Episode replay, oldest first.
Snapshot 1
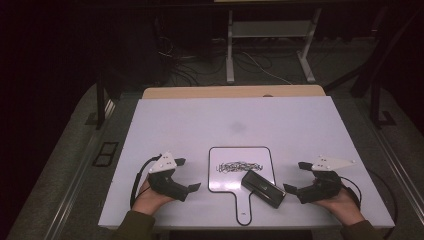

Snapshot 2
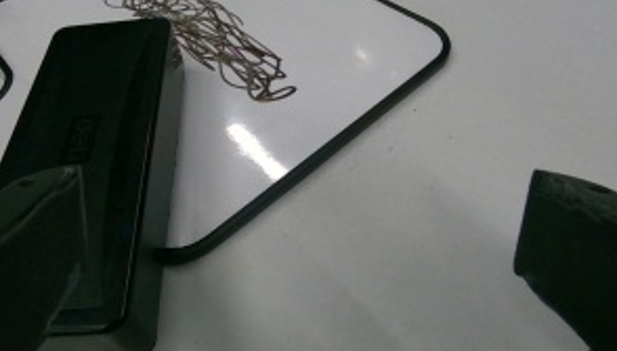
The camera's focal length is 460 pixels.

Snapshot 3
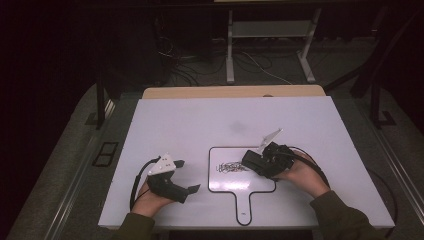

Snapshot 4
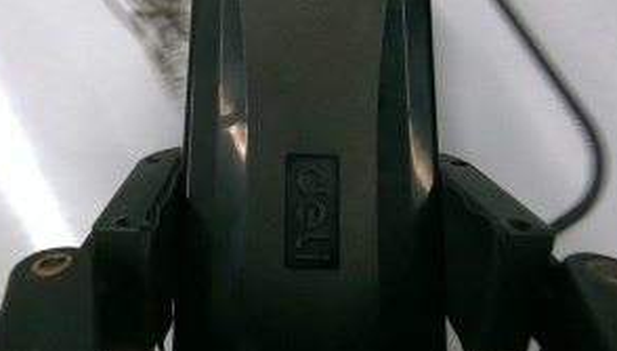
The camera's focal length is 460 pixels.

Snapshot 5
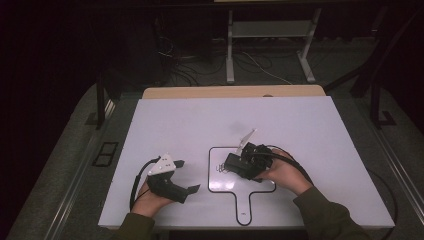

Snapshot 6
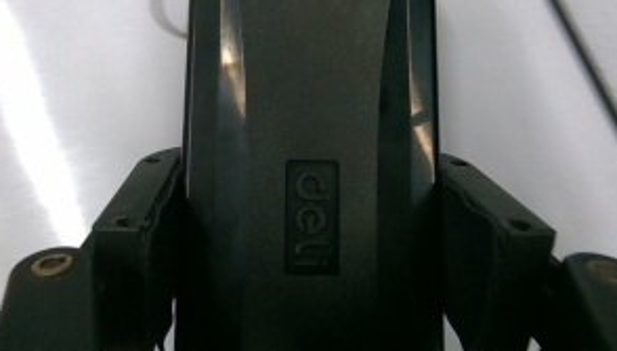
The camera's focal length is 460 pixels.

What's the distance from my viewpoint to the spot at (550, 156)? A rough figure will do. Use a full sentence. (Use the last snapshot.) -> Looking through the camera, the spot at (550, 156) is about 0.13 m away.
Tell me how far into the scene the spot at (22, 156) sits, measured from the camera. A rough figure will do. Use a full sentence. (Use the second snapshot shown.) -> The distance between the lens and the spot at (22, 156) is 0.13 m.
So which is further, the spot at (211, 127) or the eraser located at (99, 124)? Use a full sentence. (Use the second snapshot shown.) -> Of the spot at (211, 127) and the eraser located at (99, 124), the one sitting further away is the spot at (211, 127).
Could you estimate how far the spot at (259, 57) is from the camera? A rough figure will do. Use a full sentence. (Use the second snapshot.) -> The spot at (259, 57) sits 0.20 m from the camera.
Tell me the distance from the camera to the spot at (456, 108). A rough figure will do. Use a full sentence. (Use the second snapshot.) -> The spot at (456, 108) sits 0.19 m from the camera.
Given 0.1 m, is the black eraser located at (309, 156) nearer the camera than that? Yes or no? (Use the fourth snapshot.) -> yes
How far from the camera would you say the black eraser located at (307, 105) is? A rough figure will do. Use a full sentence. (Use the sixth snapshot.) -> Measured from the camera, the black eraser located at (307, 105) is 0.08 m away.
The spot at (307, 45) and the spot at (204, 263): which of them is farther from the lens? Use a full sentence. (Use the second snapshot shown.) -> Comparing how far the spot at (307, 45) and the spot at (204, 263) are from the camera, the farther is the spot at (307, 45).
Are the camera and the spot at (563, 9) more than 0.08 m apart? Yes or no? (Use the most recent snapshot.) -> yes
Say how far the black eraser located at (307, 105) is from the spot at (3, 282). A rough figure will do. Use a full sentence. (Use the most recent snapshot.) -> As the crow flies, the black eraser located at (307, 105) to the spot at (3, 282) is 0.09 m.
